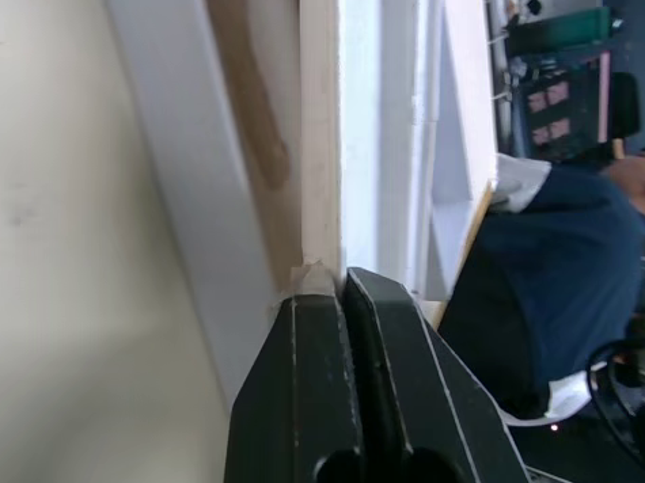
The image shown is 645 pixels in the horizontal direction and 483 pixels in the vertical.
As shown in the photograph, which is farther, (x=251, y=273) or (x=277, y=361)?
(x=251, y=273)

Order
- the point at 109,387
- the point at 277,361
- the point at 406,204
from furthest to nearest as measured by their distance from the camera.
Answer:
the point at 406,204
the point at 109,387
the point at 277,361

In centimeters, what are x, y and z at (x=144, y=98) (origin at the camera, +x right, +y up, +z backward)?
(-3.5, 2.8, -10.3)

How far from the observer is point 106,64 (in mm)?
95

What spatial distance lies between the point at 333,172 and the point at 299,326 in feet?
0.112

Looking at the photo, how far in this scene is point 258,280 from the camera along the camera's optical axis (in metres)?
0.116

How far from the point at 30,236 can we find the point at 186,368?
0.045 meters

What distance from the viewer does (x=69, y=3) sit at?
8.9 centimetres

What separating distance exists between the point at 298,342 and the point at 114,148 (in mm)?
54

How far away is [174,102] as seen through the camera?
0.103 meters

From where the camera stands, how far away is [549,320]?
921mm

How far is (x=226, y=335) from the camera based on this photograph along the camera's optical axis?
0.119 metres

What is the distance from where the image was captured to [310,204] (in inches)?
3.84

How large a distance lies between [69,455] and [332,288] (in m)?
0.050

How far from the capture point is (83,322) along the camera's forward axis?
88 mm

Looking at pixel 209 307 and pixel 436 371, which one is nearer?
pixel 436 371

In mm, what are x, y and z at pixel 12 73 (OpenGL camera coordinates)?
(-47, 26, -78)

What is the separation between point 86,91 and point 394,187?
86 mm

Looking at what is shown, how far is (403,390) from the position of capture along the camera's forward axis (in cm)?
6.3

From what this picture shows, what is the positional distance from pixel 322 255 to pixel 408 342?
0.101 ft

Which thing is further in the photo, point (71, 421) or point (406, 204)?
point (406, 204)

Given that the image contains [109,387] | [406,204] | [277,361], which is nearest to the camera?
[277,361]

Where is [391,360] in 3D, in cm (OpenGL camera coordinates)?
(0.8, -1.5, -6.7)
